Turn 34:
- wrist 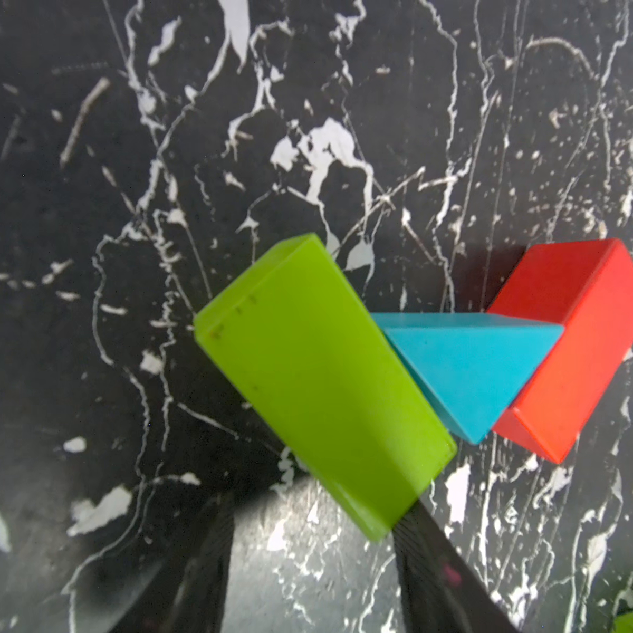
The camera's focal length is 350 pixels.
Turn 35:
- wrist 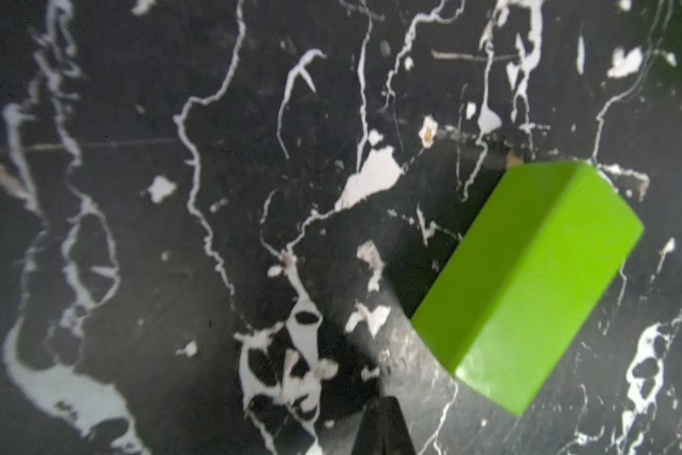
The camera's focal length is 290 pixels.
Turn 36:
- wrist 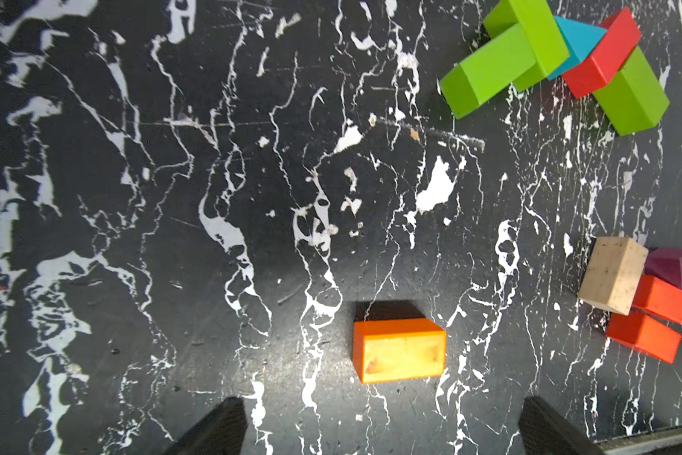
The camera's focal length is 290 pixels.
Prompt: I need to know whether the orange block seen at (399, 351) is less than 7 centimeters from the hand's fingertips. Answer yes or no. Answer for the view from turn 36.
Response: no

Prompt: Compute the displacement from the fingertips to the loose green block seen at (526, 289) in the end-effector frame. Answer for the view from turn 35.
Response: right by 3.6 centimeters, up by 4.7 centimeters, back by 0.1 centimeters

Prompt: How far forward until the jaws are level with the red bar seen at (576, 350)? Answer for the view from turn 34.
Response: 1.8 centimeters

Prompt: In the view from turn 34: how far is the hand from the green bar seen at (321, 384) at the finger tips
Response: 4.6 centimeters

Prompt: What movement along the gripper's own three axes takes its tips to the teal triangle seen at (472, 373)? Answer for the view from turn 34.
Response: right by 3.7 centimeters, up by 3.9 centimeters, forward by 0.5 centimeters

